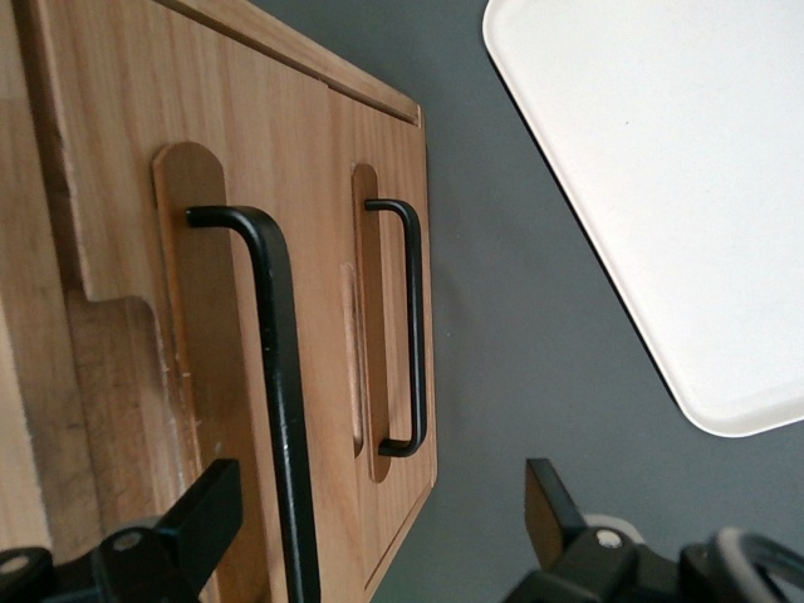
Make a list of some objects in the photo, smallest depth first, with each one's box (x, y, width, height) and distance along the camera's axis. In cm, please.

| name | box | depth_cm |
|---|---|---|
| wooden cabinet | [0, 0, 436, 603] | 14.3 |
| white tray | [484, 0, 320, 437] | 34.5 |

